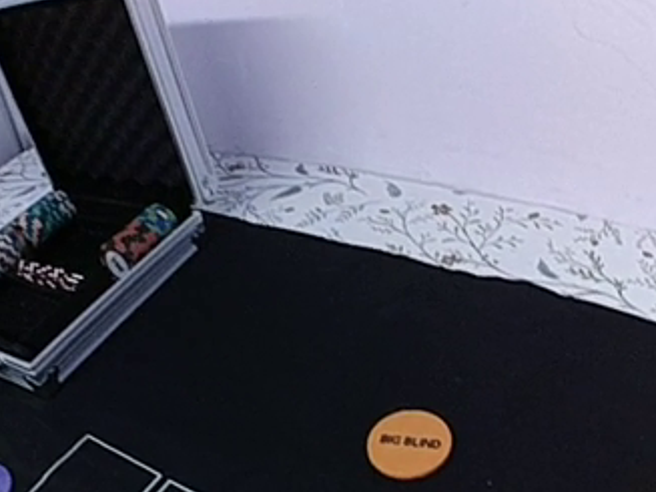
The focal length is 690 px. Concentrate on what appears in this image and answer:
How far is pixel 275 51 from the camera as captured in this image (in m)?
0.63

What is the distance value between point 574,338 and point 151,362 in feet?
0.95

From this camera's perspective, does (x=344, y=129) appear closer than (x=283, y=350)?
No

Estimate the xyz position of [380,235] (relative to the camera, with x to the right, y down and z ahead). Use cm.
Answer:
(4.3, -0.8, 56.0)

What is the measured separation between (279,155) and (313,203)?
0.357 ft

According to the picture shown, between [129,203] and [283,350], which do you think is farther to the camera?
[129,203]

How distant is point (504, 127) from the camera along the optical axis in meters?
0.55

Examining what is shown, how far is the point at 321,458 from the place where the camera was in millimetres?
374

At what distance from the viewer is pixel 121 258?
532 mm

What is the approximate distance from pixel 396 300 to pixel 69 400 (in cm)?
24.2

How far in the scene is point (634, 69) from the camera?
458mm

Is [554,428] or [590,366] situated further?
[590,366]

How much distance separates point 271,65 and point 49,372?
13.99 inches

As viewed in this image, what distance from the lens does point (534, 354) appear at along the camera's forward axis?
417mm

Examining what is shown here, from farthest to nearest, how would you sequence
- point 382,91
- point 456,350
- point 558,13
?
1. point 382,91
2. point 558,13
3. point 456,350

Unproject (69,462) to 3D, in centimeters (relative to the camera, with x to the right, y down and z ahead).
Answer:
(-16.5, 13.5, 39.7)

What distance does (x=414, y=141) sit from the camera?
0.60 meters

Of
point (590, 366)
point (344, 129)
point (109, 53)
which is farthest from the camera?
point (344, 129)

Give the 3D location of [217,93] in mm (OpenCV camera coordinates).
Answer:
(-114, -161, 702)

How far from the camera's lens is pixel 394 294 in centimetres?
49.0

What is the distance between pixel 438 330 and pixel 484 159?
190 millimetres

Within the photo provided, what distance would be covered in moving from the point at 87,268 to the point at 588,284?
0.42m

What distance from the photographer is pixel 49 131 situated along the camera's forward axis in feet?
2.07
